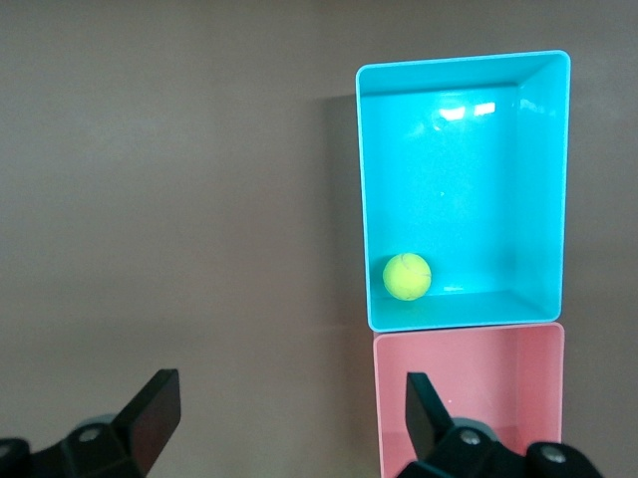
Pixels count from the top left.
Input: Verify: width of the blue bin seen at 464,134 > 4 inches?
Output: yes
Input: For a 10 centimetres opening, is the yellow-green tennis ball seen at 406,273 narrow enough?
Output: yes
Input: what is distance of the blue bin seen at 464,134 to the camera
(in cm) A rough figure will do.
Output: That's 54 centimetres.
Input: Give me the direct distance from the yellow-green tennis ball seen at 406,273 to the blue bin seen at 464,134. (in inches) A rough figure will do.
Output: It's about 8 inches.
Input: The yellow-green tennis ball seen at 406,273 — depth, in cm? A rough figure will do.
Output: 52 centimetres.
